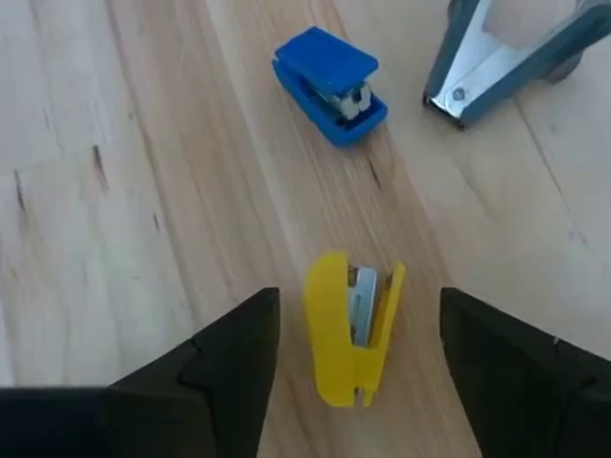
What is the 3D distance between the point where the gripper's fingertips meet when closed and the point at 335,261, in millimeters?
14

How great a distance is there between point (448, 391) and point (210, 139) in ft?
0.352

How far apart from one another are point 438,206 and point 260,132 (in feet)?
0.206

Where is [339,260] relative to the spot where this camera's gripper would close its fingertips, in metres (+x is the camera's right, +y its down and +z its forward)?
(-0.006, -0.012, 0.000)

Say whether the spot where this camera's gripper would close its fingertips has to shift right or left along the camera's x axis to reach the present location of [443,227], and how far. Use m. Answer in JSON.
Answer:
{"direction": "right", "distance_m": 0.028}

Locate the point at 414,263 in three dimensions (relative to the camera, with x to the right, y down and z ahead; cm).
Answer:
(3.3, 1.1, 12.5)

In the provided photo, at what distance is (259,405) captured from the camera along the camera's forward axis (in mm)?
84

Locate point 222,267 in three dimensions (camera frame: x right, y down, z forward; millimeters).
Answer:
(-25, 12, 127)

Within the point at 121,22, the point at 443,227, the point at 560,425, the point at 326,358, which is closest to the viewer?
the point at 560,425

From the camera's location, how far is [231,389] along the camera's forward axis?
67 mm

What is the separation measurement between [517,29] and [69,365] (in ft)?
0.602

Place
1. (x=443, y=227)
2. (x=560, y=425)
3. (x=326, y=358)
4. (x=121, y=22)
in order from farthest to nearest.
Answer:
(x=121, y=22) > (x=443, y=227) > (x=326, y=358) > (x=560, y=425)

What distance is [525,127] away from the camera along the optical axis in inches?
5.29

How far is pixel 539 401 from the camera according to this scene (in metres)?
0.063

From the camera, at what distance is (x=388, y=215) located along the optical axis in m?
0.129

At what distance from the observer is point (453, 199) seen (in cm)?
12.9

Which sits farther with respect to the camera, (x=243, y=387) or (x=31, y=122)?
(x=31, y=122)

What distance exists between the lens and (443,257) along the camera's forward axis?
0.410ft

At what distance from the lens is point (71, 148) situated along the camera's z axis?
5.47 inches

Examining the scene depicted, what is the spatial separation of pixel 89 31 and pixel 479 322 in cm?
15.9

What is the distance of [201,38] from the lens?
14.8 cm

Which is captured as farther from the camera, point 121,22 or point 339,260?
point 121,22

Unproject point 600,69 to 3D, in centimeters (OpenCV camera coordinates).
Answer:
(10.3, -5.6, 13.9)

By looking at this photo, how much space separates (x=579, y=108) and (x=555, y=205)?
0.121 ft

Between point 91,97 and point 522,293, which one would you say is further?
point 91,97

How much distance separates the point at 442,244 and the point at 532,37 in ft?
0.277

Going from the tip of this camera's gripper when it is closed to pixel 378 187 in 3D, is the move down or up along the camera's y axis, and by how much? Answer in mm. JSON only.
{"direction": "up", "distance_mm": 33}
